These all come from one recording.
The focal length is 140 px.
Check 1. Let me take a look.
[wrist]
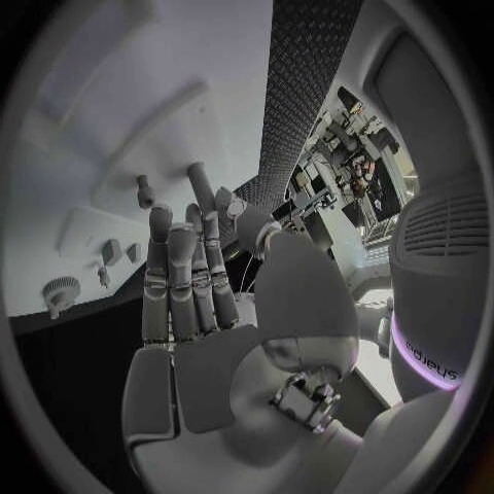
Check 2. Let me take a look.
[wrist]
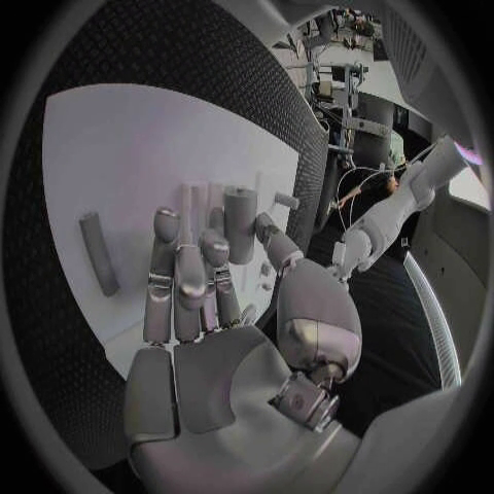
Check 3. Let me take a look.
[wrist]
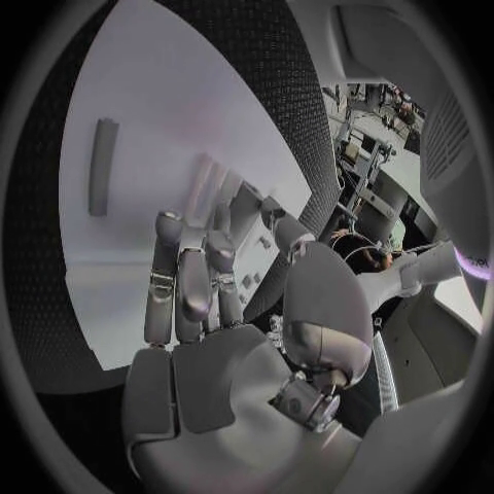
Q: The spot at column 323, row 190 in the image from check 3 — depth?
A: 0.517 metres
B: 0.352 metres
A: B
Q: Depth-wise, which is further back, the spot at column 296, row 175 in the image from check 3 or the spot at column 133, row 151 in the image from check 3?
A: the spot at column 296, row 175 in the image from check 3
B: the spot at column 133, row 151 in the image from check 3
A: A
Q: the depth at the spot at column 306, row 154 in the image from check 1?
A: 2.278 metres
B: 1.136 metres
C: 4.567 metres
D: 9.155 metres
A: B
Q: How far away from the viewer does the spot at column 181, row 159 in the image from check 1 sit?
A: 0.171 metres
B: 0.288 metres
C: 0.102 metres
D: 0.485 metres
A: C
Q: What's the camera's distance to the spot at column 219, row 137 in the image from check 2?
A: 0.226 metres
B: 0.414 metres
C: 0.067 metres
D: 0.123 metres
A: D
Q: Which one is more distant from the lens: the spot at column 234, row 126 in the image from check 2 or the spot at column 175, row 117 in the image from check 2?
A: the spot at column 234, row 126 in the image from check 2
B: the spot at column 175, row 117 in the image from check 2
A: A
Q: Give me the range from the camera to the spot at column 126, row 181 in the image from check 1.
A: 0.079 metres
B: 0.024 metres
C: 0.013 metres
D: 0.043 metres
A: A
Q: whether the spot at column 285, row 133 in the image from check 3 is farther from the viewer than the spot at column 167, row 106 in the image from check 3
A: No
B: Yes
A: B
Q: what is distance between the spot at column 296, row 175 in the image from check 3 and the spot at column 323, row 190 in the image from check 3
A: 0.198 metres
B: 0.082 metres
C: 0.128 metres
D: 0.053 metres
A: A
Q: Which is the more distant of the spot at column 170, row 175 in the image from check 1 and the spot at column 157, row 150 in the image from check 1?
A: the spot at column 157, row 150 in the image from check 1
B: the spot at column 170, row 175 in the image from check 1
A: B
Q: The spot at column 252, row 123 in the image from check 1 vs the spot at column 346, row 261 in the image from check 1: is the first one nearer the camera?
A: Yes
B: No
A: A
